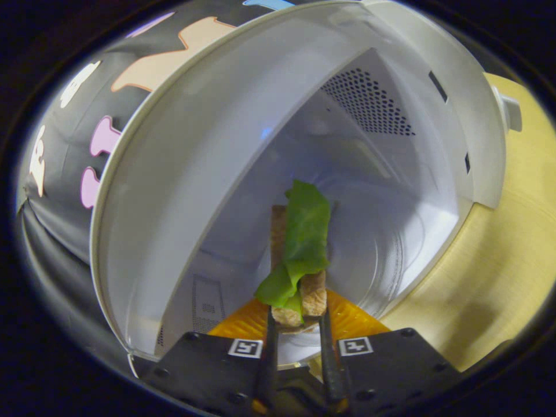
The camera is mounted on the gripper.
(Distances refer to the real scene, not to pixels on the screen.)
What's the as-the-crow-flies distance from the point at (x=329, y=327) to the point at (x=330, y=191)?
226 mm.
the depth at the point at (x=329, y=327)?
77 mm.
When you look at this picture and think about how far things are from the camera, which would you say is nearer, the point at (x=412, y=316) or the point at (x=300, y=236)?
The point at (x=300, y=236).
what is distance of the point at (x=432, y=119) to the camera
58 mm.
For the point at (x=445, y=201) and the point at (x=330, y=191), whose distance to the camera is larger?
The point at (x=330, y=191).
